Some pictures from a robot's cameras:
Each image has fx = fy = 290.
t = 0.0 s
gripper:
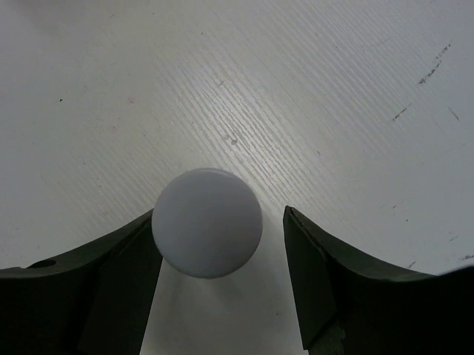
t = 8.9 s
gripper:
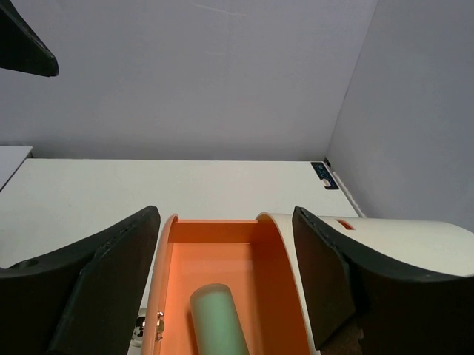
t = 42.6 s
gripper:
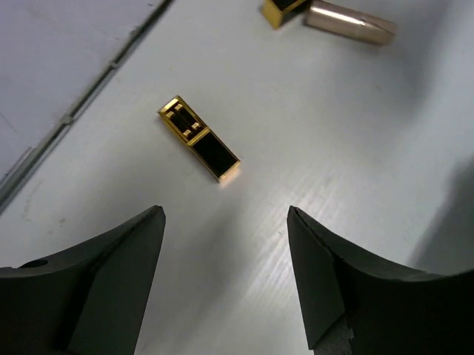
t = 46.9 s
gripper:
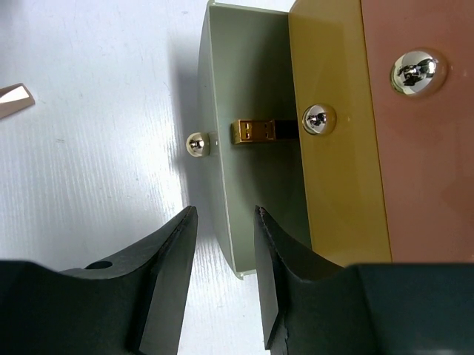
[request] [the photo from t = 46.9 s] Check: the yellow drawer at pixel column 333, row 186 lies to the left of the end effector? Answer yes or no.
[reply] No.
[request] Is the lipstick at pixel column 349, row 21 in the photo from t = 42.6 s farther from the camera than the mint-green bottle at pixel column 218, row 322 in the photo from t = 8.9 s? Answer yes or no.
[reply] Yes.
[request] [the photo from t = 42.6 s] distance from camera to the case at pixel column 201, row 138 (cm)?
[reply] 23.0 cm.
